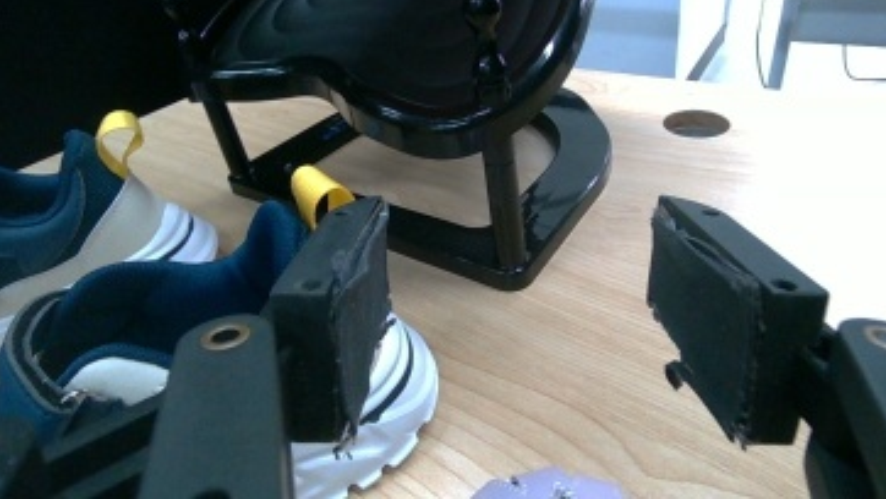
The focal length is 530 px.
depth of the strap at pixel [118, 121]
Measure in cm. 28.3 cm
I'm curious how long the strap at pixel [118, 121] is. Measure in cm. 3.0 cm
